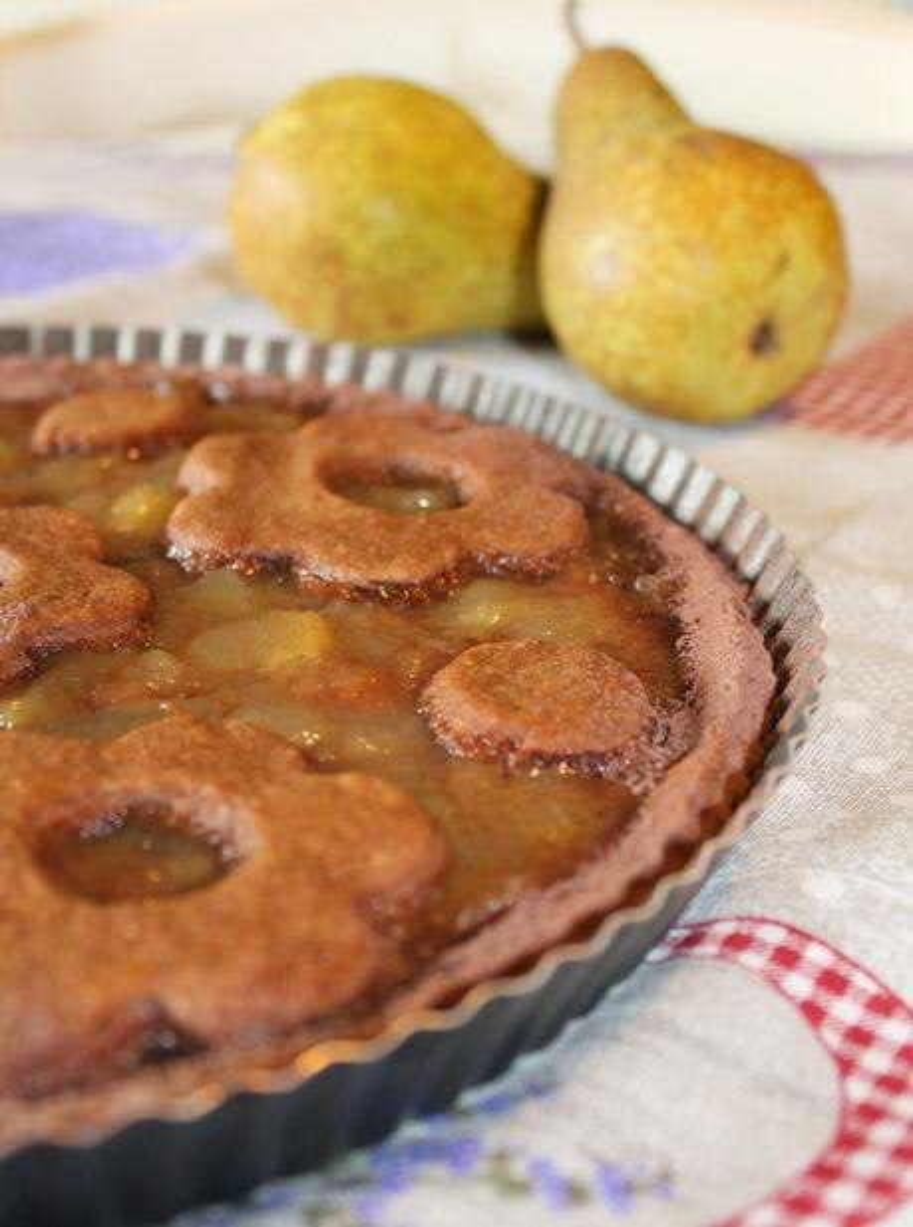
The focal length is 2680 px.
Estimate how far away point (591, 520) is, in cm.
57.5
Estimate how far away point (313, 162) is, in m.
0.694
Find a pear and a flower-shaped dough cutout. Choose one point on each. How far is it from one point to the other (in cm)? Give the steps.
Pear: pixel (683, 251), depth: about 64.0 cm
Flower-shaped dough cutout: pixel (374, 539), depth: about 54.1 cm
Difference in the image plane: about 10.1 cm
Depth difference = 64.0 - 54.1 = 9.9 cm
Total distance = sqrt(difference in the image plane^2 + depth difference^2) = sqrt(10.1^2 + 9.9^2) = 14.1 cm
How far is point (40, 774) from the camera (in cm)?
45.8
